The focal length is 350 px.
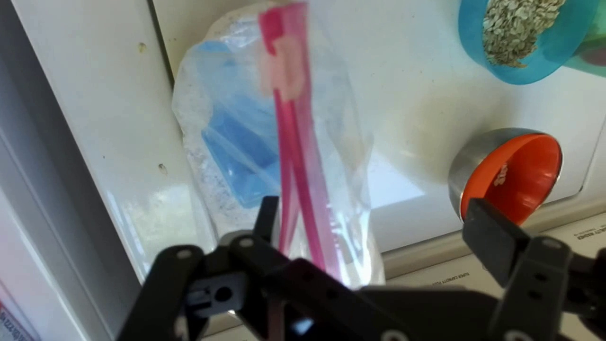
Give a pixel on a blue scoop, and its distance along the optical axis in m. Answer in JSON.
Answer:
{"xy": [246, 156], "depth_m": 0.258}

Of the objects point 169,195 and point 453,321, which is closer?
point 453,321

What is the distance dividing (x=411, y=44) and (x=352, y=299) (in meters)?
0.298

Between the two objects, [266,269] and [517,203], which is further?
[517,203]

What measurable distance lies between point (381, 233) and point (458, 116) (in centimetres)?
16.6

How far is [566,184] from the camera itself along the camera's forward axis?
19.52 inches

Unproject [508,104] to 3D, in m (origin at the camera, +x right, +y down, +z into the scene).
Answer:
(0.229, -0.076, 0.391)

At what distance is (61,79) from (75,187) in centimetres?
18.0

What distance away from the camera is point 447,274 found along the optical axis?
17.57 inches

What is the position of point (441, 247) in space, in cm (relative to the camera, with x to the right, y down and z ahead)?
(18.5, 10.3, 47.1)

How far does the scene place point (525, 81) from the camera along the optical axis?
1.060 ft

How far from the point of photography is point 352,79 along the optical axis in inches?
12.81

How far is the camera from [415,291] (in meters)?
0.095

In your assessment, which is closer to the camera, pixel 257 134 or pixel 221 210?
pixel 257 134

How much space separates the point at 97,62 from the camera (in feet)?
0.867

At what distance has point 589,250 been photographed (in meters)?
0.479

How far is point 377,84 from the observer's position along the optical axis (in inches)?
13.19

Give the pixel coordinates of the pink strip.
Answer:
(303, 175)

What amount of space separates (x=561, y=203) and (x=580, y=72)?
0.204m
